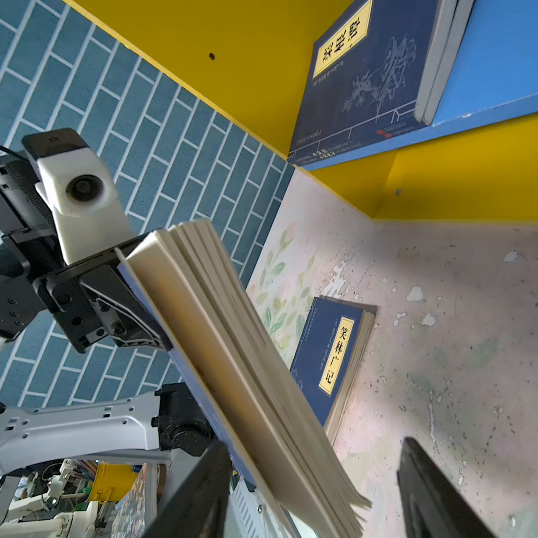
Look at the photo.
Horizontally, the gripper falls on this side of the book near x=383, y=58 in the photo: left
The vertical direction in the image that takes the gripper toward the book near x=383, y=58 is up.
